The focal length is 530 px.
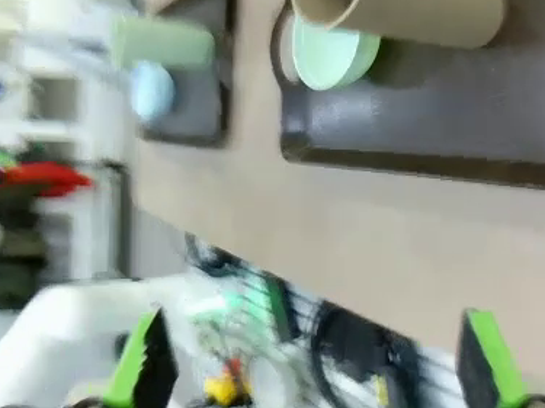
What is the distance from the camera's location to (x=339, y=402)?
81.1cm

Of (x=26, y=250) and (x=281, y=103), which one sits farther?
(x=26, y=250)

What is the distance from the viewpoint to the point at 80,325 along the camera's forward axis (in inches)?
36.46

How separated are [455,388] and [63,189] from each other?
156.51 inches

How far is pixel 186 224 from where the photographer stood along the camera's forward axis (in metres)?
0.950

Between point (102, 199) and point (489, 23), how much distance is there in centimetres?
437.2

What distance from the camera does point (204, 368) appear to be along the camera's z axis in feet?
3.866

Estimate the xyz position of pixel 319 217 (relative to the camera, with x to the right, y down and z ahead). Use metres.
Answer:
(0.054, 0.015, 0.612)

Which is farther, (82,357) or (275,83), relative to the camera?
(82,357)

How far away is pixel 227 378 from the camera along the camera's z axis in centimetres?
103.8

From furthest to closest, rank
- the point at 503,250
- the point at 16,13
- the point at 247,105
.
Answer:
the point at 16,13 → the point at 247,105 → the point at 503,250

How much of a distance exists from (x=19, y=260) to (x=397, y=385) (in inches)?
151.61

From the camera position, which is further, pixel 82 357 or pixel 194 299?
pixel 194 299

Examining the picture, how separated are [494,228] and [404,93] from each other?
0.157 m

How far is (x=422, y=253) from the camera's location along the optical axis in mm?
479

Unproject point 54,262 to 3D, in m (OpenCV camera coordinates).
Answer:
(-1.871, 0.511, 4.252)

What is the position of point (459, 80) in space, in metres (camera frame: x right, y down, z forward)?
(0.161, -0.106, 0.426)

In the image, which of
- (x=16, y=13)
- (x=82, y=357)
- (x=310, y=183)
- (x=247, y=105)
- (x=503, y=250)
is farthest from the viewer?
(x=16, y=13)

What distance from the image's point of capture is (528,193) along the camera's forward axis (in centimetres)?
37.9

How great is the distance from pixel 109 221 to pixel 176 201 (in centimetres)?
370.7

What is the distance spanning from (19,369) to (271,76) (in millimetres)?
747

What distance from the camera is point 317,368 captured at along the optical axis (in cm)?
84.5

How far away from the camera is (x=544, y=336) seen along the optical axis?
0.369 meters
